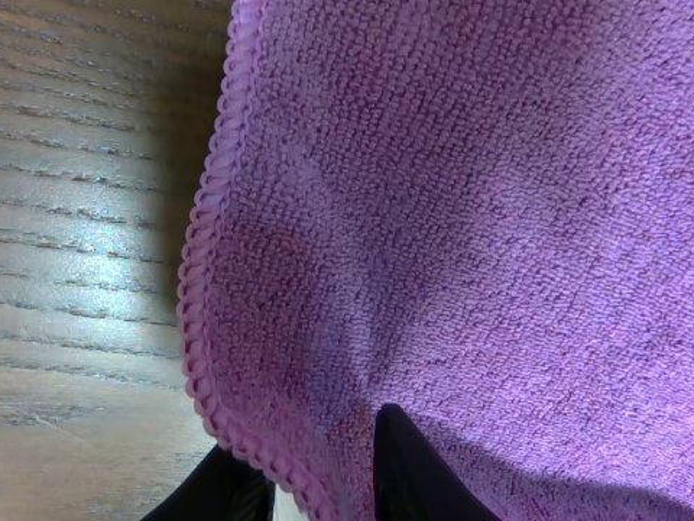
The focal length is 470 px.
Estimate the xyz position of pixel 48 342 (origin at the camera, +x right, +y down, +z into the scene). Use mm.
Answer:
(-62, 17, 94)

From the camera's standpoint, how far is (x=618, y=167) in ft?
0.324

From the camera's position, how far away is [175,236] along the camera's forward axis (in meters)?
0.091

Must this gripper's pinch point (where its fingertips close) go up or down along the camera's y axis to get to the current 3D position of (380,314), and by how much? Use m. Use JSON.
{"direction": "up", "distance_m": 0.022}

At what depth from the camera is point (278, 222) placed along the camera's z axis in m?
0.088

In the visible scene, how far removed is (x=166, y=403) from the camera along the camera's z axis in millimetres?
105

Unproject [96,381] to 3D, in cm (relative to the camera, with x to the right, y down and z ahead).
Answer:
(-5.5, 2.6, 9.9)

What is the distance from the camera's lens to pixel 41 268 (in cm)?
8.8

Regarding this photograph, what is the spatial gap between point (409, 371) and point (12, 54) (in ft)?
0.319

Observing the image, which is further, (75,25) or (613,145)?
(613,145)

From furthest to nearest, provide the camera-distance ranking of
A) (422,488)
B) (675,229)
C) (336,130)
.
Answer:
(675,229)
(336,130)
(422,488)

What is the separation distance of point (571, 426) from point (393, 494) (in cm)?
7.1

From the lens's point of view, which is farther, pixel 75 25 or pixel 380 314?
pixel 380 314

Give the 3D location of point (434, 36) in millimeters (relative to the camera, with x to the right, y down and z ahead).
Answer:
(15, -39, 83)

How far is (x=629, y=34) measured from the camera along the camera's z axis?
8.9cm

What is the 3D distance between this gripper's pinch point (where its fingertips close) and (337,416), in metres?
0.011

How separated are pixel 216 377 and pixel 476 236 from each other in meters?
0.059

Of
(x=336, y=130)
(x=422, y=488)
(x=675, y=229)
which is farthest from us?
(x=675, y=229)

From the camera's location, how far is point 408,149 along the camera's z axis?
0.293 ft

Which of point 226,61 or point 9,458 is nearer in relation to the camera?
point 226,61

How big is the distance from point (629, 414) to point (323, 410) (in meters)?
0.082

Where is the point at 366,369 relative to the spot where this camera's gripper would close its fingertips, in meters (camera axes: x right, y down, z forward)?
(0.010, -0.010, 0.010)

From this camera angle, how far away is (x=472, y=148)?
3.61 inches

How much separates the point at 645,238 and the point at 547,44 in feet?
0.161

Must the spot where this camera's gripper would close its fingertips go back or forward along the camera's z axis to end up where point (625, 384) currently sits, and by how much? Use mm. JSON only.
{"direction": "forward", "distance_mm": 26}

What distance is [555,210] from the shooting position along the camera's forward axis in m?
0.100

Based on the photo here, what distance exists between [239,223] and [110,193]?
0.98 inches
